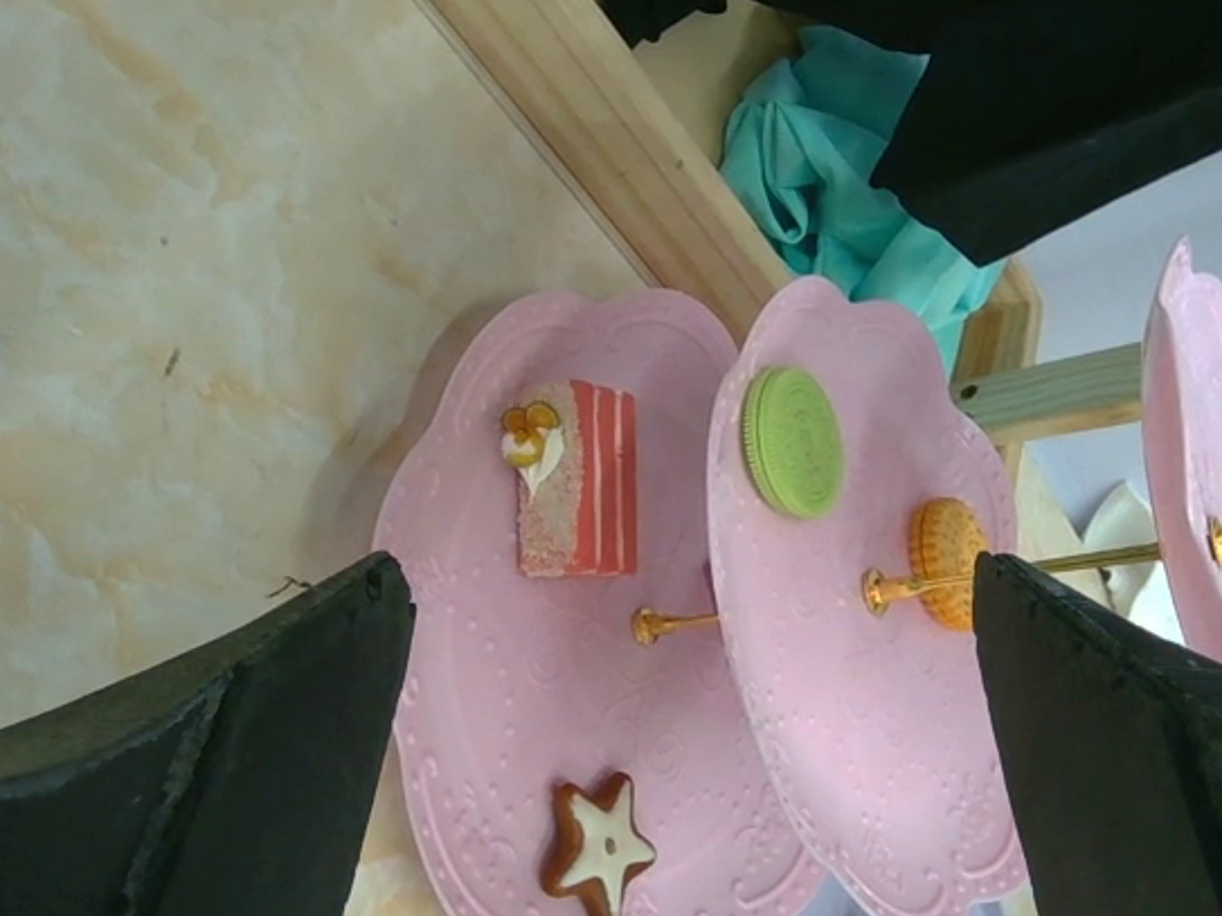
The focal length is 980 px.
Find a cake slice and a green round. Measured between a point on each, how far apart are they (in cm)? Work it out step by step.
Cake slice: at (570, 430), depth ≈ 32.3 cm
Green round: at (795, 446), depth ≈ 28.2 cm
Offset in the image plane ≈ 7.0 cm
Depth offset = 32.3 − 28.2 = 4.1 cm
Distance = √(offset in the image plane² + depth offset²) = √(7.0² + 4.1²) = 8.1 cm
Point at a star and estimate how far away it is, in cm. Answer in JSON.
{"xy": [604, 854], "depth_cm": 32.2}
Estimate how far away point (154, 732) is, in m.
0.080
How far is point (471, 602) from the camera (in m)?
0.312
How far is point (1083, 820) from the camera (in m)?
0.108
